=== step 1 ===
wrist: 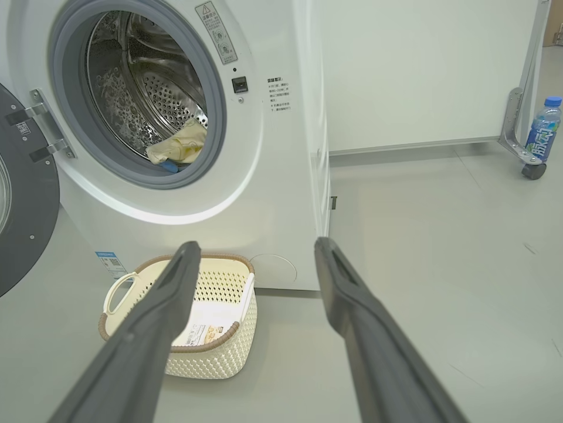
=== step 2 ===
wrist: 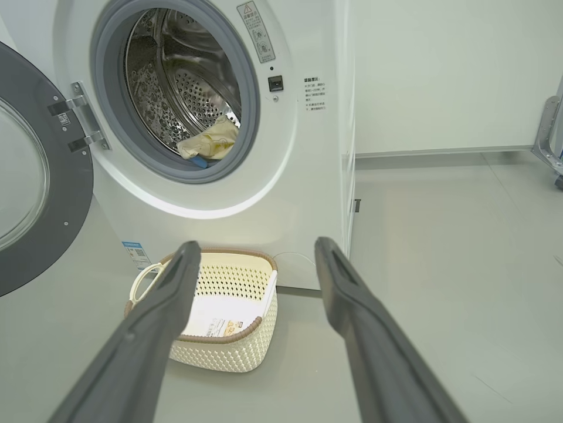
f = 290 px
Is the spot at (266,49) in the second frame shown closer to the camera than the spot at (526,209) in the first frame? Yes
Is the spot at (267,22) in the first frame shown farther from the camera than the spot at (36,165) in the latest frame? No
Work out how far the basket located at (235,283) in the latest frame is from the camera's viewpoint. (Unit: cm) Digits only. 68.6
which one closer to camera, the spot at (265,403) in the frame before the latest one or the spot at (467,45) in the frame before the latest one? spot at (265,403) in the frame before the latest one
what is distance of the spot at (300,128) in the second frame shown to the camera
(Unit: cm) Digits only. 45.9
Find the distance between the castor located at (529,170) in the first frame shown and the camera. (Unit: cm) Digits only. 93.5
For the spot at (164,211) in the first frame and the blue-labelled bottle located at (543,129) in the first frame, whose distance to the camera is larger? blue-labelled bottle located at (543,129) in the first frame
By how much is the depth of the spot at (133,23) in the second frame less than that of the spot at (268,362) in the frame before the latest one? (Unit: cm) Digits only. 8.8
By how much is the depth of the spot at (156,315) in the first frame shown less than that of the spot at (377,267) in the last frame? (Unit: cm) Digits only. 66.9
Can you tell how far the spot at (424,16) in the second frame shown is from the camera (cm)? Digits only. 85.6
